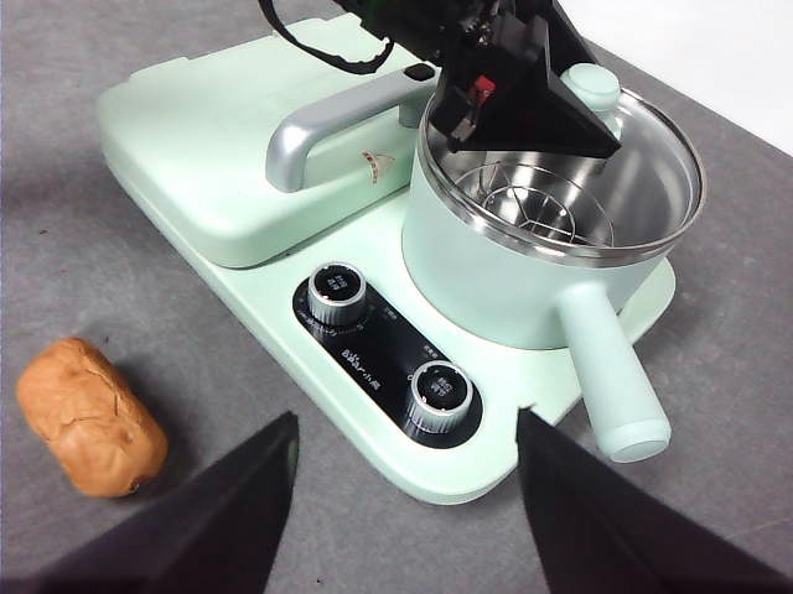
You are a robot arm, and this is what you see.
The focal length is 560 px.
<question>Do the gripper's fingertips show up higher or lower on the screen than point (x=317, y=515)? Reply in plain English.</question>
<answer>In the photo, the gripper's fingertips appear higher than point (x=317, y=515).</answer>
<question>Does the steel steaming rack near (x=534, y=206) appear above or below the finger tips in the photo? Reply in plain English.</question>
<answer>The steel steaming rack near (x=534, y=206) appears above the finger tips in the photo.</answer>
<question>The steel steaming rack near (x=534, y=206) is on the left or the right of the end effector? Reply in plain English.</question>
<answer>Right!</answer>
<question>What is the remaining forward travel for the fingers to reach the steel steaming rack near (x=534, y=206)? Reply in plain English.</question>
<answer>Still 26.4 cm.</answer>
